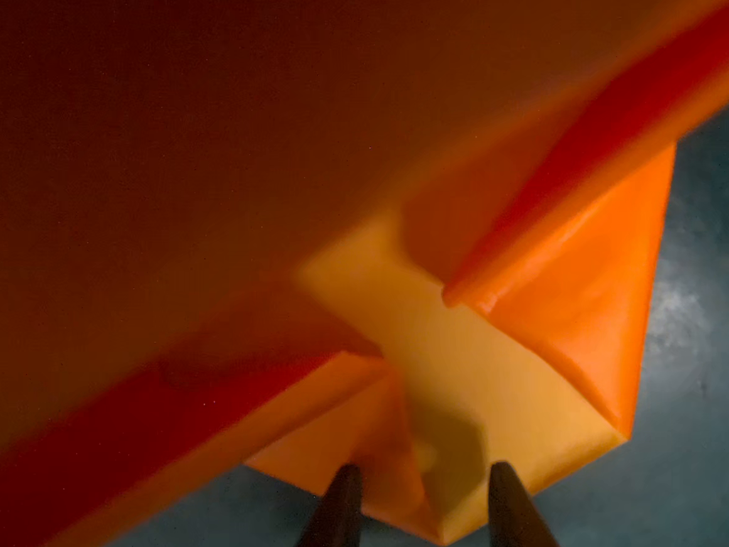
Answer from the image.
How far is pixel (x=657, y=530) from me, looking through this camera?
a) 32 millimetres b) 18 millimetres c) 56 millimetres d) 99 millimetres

d)

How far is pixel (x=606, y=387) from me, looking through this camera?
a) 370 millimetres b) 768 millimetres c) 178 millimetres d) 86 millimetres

d)

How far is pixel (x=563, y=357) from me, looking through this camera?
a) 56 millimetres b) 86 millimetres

b)

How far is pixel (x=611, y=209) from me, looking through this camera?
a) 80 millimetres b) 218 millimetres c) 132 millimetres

a)

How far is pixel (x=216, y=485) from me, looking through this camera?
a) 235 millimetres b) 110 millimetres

b)

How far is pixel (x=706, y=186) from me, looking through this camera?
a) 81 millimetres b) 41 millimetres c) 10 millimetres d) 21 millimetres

a)

